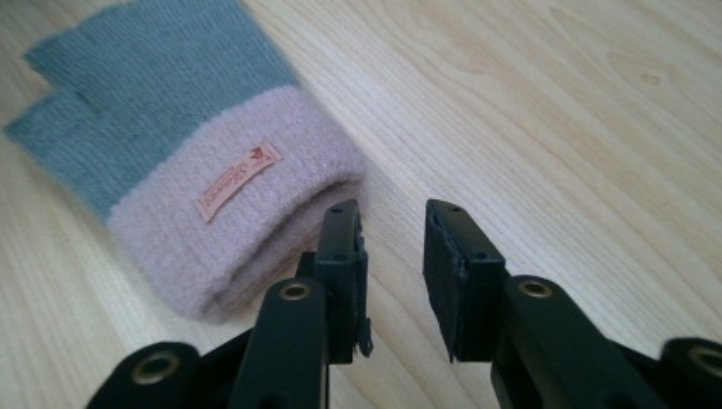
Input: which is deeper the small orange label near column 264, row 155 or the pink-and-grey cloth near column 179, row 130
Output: the pink-and-grey cloth
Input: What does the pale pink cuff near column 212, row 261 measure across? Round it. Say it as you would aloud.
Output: five centimetres
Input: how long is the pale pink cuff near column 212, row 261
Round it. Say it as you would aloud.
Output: eight centimetres
